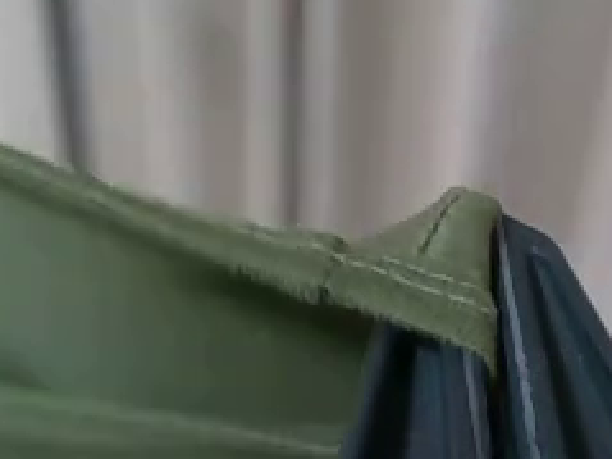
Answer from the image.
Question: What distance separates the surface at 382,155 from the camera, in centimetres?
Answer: Approx. 79.1 cm.

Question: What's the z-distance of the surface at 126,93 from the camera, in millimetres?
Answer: Approx. 1034 mm.

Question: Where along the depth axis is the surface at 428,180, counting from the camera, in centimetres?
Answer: Approx. 81.5 cm.

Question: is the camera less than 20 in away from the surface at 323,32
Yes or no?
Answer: No.

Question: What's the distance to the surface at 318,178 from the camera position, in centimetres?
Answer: Approx. 91.2 cm.

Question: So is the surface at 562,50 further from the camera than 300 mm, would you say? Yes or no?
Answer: Yes.

